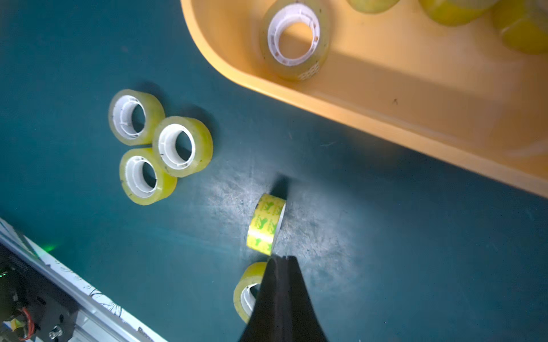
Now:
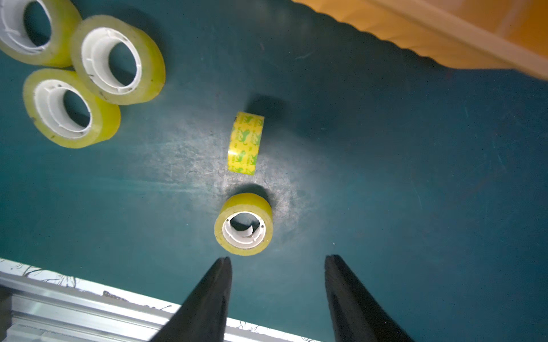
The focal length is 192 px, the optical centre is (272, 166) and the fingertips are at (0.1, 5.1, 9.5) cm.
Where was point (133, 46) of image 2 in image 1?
[191, 136]
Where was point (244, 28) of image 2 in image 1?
[276, 120]
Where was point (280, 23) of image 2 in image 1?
[308, 117]
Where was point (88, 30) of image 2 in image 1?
[165, 125]
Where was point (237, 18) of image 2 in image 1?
[272, 113]
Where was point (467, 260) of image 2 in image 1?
out of view
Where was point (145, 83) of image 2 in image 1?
[196, 162]
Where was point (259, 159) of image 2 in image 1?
[282, 233]
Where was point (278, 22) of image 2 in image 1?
[306, 117]
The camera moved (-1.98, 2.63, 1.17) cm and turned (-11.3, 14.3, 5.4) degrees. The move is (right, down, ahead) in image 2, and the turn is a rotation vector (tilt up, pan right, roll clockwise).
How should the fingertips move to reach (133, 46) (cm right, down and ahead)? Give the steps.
Same point in image 1: (191, 136)
Lens distortion: small
With the camera's turn undone = (191, 136) rotated by (11.3, -14.3, -5.4) degrees = (114, 99)
Shift in y = 99 - 46 = 53 px
Pixels from centre = 99 - 166 = -67 px
Depth = (focal length * move down - pixels from centre * move ahead) / shift = (192 * 2.63 - (-67) * 1.17) / 53 = (504.96 - (-78.39)) / 53 = 583.35 / 53 = 11.0 cm
Right of the camera: about -8.0 cm
Down from the camera: about -6.4 cm
Offset = (right, down, depth) - fingertips = (-8.0, -6.4, 11.0) - (0.1, 5.1, 9.5) = (-8.1, -11.5, 1.5) cm
Is that point where the fingertips would close? no
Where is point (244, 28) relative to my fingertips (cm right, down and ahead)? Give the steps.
Same point in image 1: (276, 120)
Lens distortion: small, but non-square pixels can throw off triangulation
Depth: about 13.4 cm
Right of the camera: about -2.0 cm
Down from the camera: about -9.0 cm
Offset = (right, down, depth) - fingertips = (-2.0, -9.0, 13.4) - (0.1, 5.1, 9.5) = (-2.1, -14.1, 3.9) cm
Is that point where the fingertips would close? no
